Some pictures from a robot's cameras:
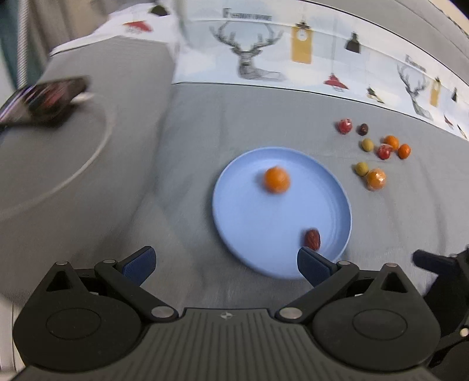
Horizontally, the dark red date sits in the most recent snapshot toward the right.
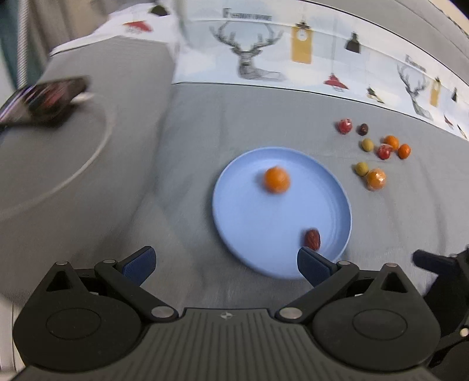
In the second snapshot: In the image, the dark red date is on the right.
